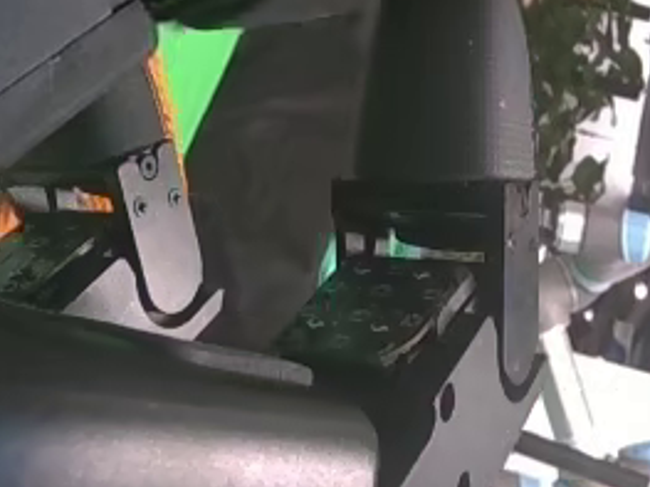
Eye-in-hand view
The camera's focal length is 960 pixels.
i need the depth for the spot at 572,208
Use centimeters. 132.4 cm.
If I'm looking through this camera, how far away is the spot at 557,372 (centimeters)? 179.7 cm.
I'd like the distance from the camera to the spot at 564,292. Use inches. 66.5 in.
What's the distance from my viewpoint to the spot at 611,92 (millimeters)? 4746 mm.
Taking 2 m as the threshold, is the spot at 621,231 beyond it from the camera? No.
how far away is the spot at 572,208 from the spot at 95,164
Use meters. 1.225 m.
